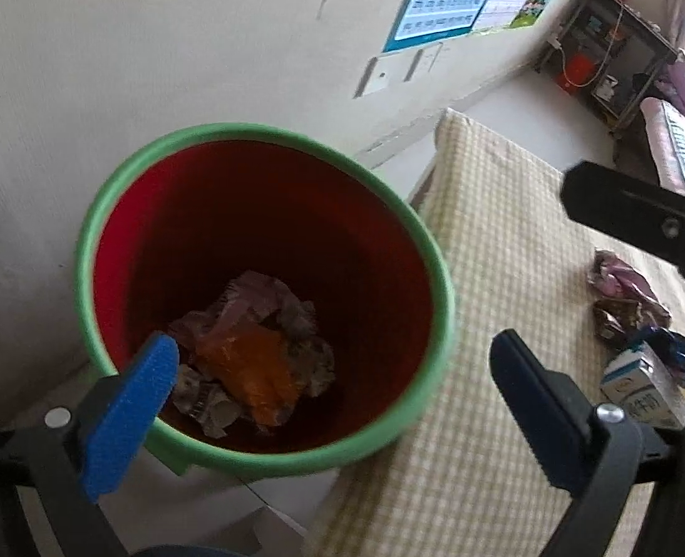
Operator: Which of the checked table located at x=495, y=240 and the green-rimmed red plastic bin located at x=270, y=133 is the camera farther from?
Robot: the checked table
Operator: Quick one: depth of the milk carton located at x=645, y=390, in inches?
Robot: about 10.3 in
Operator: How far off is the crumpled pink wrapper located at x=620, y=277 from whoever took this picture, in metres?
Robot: about 0.356 m
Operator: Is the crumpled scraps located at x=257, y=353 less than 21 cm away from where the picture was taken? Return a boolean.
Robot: false
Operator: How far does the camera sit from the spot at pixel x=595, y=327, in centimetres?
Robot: about 32.9 cm
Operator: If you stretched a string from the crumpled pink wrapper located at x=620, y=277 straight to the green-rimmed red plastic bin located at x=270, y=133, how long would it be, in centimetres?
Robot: about 39.9 cm
